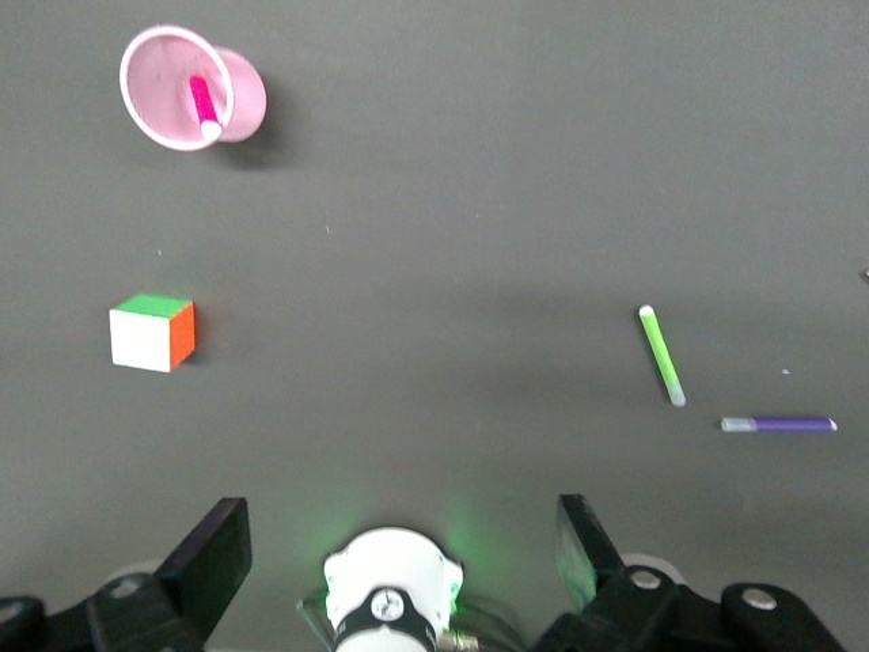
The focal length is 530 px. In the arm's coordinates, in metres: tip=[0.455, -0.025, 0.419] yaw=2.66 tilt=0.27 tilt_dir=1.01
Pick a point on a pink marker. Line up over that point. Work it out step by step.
Pink marker: at (209, 128)
Going straight down, the gripper lands at: (436, 252)
Gap right in the image: about -0.181 m
Gap up in the image: about 0.126 m
Image right, in the arm's axes = (cos(yaw), sin(yaw)) = (cos(2.66), sin(2.66)) = (-0.886, 0.463)
Image up, in the arm's axes = (-sin(yaw), cos(yaw)) = (-0.463, -0.886)
Move = gap right * image right + gap up * image up = -0.181 * (-0.886, 0.463) + 0.126 * (-0.463, -0.886) = (0.102, -0.195) m
Goal = tip + move = (0.455, -0.025) + (0.102, -0.195) = (0.557, -0.220) m
Distance to move = sqrt(0.102^2 + (-0.195)^2) = 0.220 m
Lined up to begin with (within 0.02 m)? 0.220 >= 0.02, so no
